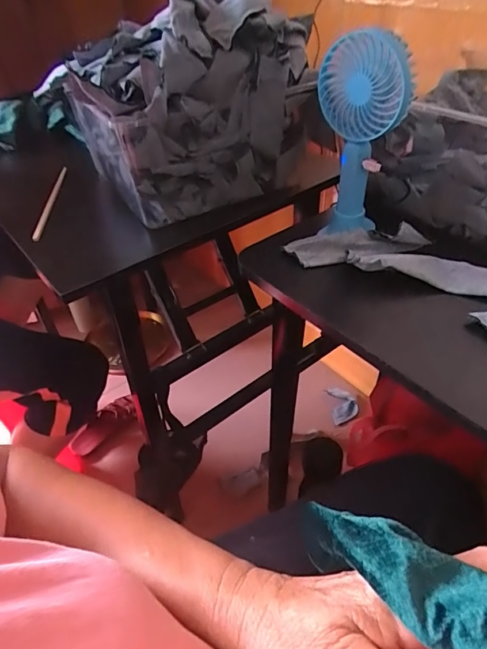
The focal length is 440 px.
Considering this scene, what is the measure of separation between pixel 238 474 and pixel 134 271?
30.28 inches

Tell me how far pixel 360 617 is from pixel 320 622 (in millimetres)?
18

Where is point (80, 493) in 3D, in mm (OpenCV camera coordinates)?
(-115, 119, 312)

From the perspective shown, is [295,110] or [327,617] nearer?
[327,617]

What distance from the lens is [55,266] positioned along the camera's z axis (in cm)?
87.6

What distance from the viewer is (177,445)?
90.0cm

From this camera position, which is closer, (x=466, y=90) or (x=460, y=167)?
(x=460, y=167)

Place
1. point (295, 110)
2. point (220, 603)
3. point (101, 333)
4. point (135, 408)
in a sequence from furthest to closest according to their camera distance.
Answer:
point (101, 333) → point (135, 408) → point (295, 110) → point (220, 603)

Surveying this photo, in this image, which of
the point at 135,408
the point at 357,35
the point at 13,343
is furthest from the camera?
the point at 135,408

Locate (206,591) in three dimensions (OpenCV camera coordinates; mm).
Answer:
(-20, 143, 238)

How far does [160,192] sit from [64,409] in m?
0.502

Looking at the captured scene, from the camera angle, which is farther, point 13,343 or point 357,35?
point 13,343

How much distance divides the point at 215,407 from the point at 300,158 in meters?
0.517

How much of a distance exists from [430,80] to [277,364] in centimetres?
56.9

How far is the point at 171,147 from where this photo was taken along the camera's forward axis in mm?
540

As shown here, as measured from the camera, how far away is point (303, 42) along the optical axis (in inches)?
23.80

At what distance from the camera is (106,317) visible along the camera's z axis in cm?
157.9

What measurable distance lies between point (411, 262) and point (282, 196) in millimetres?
246

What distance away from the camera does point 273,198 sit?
2.152 ft

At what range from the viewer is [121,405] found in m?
1.295

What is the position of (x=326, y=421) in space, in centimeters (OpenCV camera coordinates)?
(24.0, 28.0, 127.8)

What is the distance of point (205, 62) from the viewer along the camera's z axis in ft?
1.655

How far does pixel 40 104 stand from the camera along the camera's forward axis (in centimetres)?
102.9
